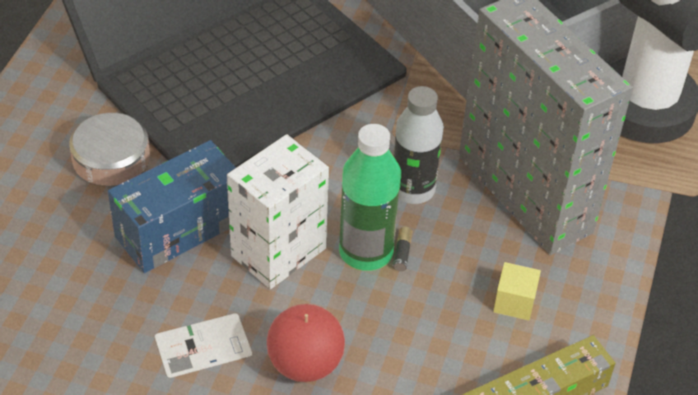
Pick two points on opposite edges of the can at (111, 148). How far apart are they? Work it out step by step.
True size: about 8.4 cm
Endpoints: (71, 155), (148, 143)
Apparent size = sqrt((148 - 71)^2 + (155 - 143)^2) = 78 px
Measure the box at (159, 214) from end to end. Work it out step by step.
True size: about 13.6 cm
Endpoints: (115, 237), (227, 181)
Apparent size = sqrt((227 - 115)^2 + (237 - 181)^2) = 125 px
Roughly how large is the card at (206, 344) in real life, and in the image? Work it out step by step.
True size: about 8.5 cm
Endpoints: (161, 356), (244, 334)
Apparent size = sqrt((244 - 161)^2 + (356 - 334)^2) = 86 px
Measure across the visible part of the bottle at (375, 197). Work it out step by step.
True size: about 5.6 cm
Endpoints: (342, 195), (398, 199)
Apparent size = sqrt((398 - 342)^2 + (199 - 195)^2) = 56 px
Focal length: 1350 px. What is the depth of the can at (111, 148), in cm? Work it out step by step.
Distance from the camera = focal length * true size / apparent size = 1350 * 8.4 / 78 = 145.4 cm
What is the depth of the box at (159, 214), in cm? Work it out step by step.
Distance from the camera = focal length * true size / apparent size = 1350 * 13.6 / 125 = 146.9 cm
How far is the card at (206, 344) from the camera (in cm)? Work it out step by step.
Distance from the camera = focal length * true size / apparent size = 1350 * 8.5 / 86 = 133.4 cm
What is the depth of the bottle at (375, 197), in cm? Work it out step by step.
Distance from the camera = focal length * true size / apparent size = 1350 * 5.6 / 56 = 135.0 cm
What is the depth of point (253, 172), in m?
1.322
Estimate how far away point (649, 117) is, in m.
1.523
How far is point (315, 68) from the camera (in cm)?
159.1
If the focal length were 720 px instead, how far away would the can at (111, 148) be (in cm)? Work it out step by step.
Distance from the camera = focal length * true size / apparent size = 720 * 8.4 / 78 = 77.5 cm
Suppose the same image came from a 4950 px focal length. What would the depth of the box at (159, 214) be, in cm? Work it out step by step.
Distance from the camera = focal length * true size / apparent size = 4950 * 13.6 / 125 = 538.6 cm
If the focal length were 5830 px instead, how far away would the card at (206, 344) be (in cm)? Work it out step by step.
Distance from the camera = focal length * true size / apparent size = 5830 * 8.5 / 86 = 576.2 cm
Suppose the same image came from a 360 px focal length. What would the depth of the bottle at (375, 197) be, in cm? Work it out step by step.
Distance from the camera = focal length * true size / apparent size = 360 * 5.6 / 56 = 36.0 cm
